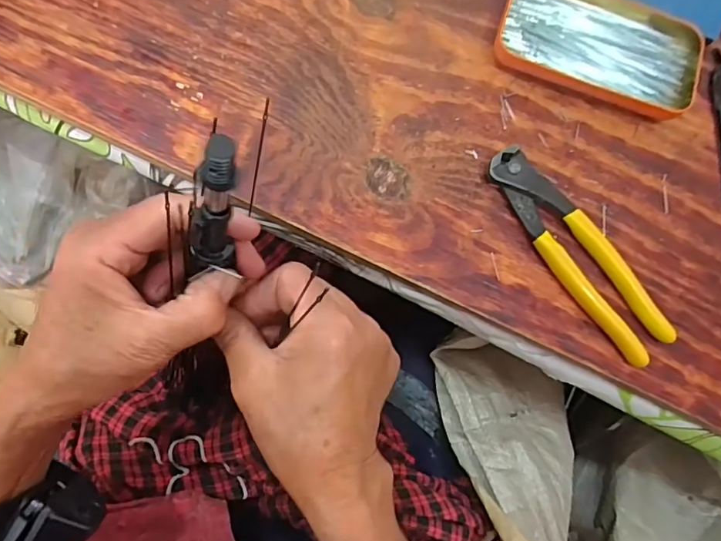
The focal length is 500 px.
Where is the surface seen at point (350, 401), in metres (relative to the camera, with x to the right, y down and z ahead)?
(-0.005, 0.065, 0.243)

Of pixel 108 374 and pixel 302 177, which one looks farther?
pixel 302 177

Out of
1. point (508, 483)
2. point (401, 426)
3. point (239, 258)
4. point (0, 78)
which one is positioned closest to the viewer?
point (239, 258)

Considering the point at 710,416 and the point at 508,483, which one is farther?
the point at 508,483

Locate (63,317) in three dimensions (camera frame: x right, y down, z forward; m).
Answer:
(-0.139, 0.022, 0.224)

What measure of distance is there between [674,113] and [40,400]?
436 millimetres

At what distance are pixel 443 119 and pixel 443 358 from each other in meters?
0.257

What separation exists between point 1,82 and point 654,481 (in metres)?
0.700

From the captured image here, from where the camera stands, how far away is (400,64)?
36.8 centimetres

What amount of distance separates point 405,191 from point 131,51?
0.209 metres

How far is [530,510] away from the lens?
1.486 ft

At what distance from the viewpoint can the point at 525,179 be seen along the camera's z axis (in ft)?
1.157

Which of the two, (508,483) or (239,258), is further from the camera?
(508,483)

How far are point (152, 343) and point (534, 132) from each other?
296mm

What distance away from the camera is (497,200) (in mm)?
358

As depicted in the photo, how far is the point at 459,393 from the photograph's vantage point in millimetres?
503

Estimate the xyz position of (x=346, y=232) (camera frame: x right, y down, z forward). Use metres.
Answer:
(-0.010, -0.025, 0.339)

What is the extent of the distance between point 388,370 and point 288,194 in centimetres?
13.5

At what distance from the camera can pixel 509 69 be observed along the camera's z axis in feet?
1.255

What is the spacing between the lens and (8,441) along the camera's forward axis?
0.229m

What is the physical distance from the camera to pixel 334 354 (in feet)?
0.784

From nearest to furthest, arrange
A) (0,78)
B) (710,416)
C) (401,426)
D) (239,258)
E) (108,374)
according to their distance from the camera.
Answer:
(108,374), (239,258), (0,78), (710,416), (401,426)

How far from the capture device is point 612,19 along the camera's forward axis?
39.3 cm
